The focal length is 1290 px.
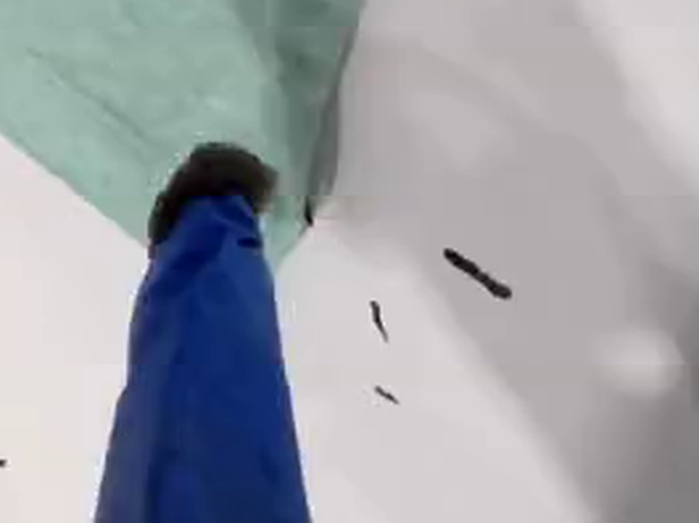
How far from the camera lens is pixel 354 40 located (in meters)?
0.233

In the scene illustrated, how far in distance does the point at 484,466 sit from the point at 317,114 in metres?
0.072

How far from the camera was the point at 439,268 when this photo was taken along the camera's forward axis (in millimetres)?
239

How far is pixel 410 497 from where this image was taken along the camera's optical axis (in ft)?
0.842

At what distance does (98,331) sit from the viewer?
290 millimetres

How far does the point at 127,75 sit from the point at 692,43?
0.359 ft

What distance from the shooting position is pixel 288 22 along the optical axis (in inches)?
9.29

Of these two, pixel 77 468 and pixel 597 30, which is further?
pixel 77 468

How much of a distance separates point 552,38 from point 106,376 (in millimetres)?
130

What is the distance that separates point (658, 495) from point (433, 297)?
0.167ft

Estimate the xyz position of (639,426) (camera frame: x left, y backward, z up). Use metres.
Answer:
(-0.049, -0.232, -0.028)

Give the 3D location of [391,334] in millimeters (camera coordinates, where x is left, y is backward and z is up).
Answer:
(-8, -247, -14)

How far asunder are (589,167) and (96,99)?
105 millimetres

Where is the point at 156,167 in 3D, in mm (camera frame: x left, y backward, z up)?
(40, -267, 20)

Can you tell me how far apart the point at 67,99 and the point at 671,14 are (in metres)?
0.125

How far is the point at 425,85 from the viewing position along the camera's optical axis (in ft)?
0.754

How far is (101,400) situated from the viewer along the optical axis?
0.295 m

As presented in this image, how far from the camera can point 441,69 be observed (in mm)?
228

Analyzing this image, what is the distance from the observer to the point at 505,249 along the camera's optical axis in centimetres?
23.3
